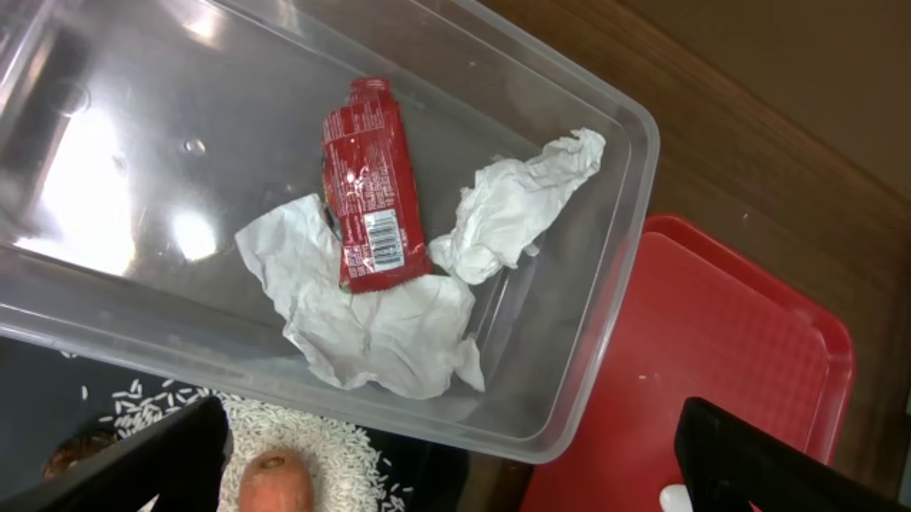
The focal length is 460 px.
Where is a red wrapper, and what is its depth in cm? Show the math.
Pixel: (367, 178)
Edges: (326, 193), (413, 176)
Size in pixels = sqrt((413 - 326)^2 + (193 - 176)^2) = 89 px
True size: about 4.8 cm
Distance = focal length * true size / size in pixels = 460 * 4.8 / 89 = 24.8 cm
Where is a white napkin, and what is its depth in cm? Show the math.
Pixel: (380, 336)
Edges: (235, 236), (482, 385)
Size in pixels = sqrt((482 - 235)^2 + (385 - 236)^2) = 288 px
True size: about 16.4 cm
Distance = focal length * true size / size in pixels = 460 * 16.4 / 288 = 26.2 cm
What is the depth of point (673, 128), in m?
0.38
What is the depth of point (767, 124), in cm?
41.9
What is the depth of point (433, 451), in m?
0.30
